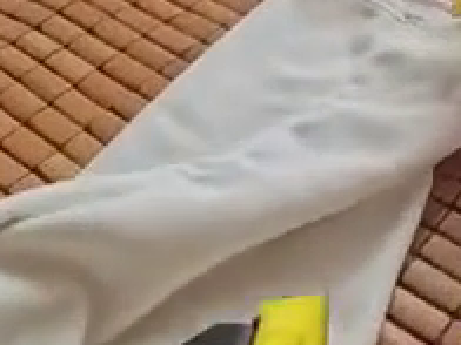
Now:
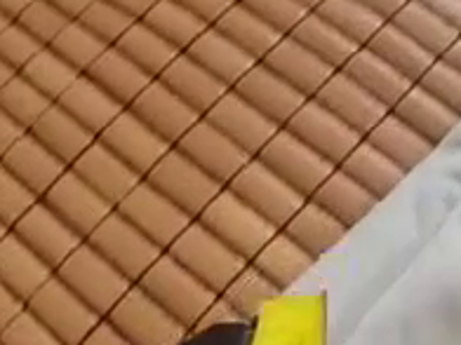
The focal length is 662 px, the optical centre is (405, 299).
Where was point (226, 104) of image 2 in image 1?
[72, 94]
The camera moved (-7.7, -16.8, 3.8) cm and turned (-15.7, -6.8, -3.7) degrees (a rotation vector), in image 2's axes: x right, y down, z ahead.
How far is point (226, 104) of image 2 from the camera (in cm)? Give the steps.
Match in image 1: (72, 94)
Lens distortion: too large to triangulate
Depth by eye: about 36.8 cm
